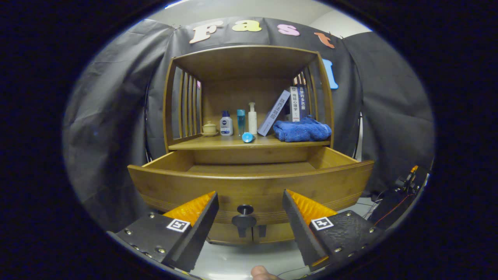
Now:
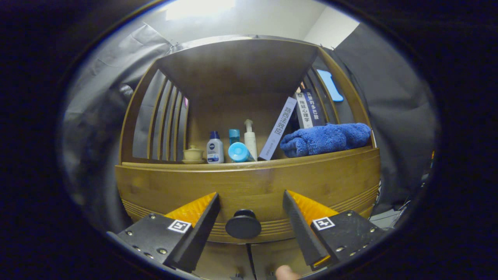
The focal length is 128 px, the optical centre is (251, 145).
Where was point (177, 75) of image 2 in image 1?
[192, 68]
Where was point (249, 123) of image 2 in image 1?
[252, 104]
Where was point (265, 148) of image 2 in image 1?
[263, 127]
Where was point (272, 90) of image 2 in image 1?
[274, 77]
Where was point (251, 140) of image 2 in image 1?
[253, 117]
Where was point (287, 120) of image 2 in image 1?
[280, 108]
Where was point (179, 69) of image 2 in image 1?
[194, 64]
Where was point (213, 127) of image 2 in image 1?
[223, 106]
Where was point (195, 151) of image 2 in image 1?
[211, 126]
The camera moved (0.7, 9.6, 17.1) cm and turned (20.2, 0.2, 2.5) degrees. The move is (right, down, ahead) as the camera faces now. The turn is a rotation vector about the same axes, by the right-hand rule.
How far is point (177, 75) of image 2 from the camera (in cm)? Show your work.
Same point in image 1: (192, 68)
Lens distortion: too large to triangulate
Depth ~ 35.4 cm
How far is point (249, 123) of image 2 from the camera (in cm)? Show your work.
Same point in image 1: (252, 104)
Lens distortion: too large to triangulate
Depth ~ 49.6 cm
